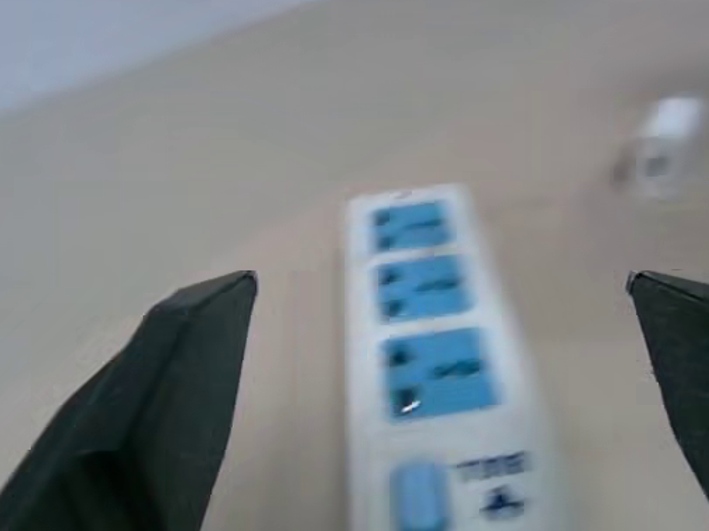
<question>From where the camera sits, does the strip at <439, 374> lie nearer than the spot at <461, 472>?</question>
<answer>no</answer>
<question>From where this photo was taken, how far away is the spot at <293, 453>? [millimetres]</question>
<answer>It's 192 millimetres away.</answer>
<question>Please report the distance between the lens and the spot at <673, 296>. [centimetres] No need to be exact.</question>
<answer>Maybe 8 centimetres.</answer>
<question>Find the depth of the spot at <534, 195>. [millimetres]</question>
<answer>The depth is 291 millimetres.</answer>
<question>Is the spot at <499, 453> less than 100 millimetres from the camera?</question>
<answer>no</answer>
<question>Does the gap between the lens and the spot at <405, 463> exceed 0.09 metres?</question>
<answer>yes</answer>
